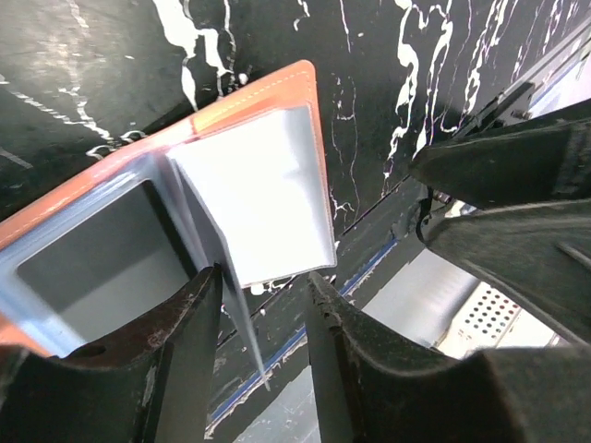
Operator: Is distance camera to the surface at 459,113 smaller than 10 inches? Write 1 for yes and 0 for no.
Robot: 0
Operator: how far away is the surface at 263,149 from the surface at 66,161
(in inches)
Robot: About 2.8 inches.
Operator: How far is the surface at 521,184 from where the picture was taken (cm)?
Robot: It's about 16.5 centimetres away.
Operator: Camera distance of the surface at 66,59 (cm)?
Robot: Around 11.4 centimetres.
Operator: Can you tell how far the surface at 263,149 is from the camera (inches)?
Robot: Close to 6.3 inches.
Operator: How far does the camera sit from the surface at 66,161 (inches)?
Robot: It's about 5.0 inches away.
